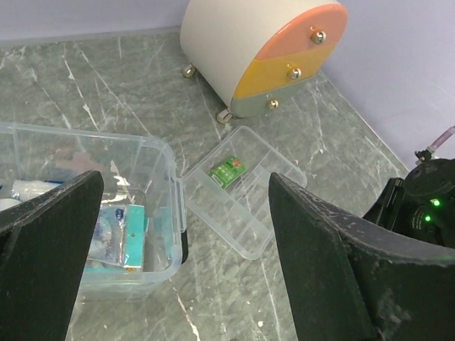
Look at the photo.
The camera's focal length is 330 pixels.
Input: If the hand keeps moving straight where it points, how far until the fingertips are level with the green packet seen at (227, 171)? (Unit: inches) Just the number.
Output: 8.8
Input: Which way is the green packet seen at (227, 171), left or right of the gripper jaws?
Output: right
